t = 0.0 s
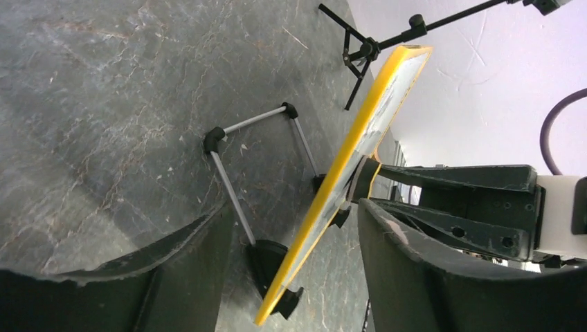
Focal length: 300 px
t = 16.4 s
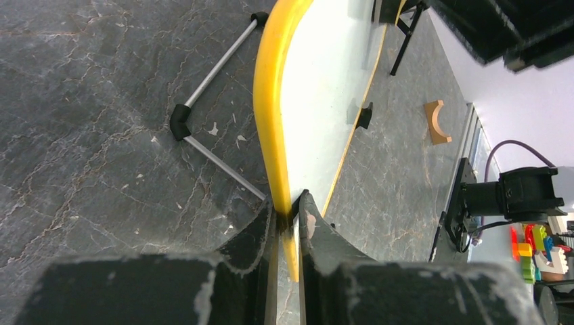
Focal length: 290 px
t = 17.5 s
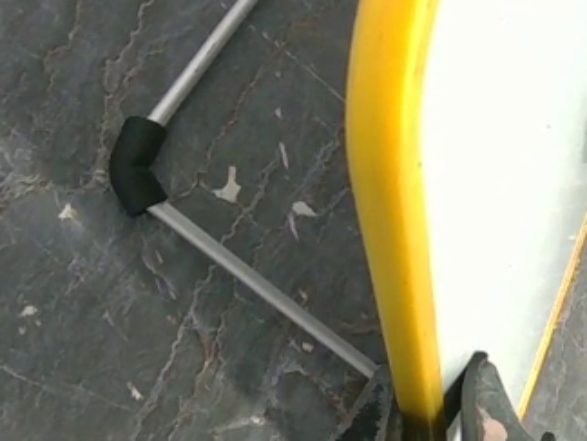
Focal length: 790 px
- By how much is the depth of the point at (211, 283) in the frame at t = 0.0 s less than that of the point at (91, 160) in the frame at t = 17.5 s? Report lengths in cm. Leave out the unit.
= 10.4
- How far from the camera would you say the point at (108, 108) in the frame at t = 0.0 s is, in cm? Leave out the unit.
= 17.9
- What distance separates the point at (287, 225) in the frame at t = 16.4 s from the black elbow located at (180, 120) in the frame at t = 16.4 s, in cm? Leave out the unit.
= 14.0
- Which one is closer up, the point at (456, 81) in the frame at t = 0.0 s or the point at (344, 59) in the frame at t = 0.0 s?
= point at (344, 59) in the frame at t = 0.0 s
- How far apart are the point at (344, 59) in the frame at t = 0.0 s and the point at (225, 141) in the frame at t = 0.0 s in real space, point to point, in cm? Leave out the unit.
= 38.7
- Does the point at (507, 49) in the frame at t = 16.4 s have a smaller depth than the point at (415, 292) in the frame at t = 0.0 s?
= nope
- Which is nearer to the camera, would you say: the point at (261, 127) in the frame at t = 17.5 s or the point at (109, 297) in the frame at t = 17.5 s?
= point at (109, 297) in the frame at t = 17.5 s
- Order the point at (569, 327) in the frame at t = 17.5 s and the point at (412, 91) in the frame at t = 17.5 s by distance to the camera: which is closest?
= point at (412, 91) in the frame at t = 17.5 s
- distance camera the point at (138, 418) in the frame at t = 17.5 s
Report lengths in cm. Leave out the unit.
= 20.5
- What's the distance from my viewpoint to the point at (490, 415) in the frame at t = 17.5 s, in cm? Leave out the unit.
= 10.7
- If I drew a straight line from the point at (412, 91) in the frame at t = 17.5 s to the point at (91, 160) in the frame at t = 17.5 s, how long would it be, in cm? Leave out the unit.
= 15.8
